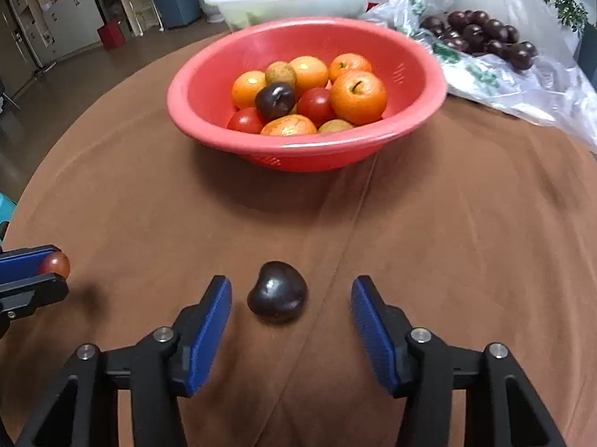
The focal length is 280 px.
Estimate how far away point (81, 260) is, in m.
0.168
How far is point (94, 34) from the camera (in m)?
2.245
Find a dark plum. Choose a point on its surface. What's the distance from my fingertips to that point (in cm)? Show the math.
Where the fingertips would meet: at (292, 288), depth ≈ 12.9 cm
Dark plum: at (278, 297), depth ≈ 12.2 cm
Ahead = object depth − fingertip depth = 12.2 − 12.9 = -0.7 cm
Right of the fingertips ≈ -0.7 cm
Down from the fingertips ≈ 0.2 cm
Distance = √(ahead² + right² + down²) = √((-0.7)² + (-0.7)² + 0.2²) = 1.0 cm
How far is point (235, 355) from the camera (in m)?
0.126
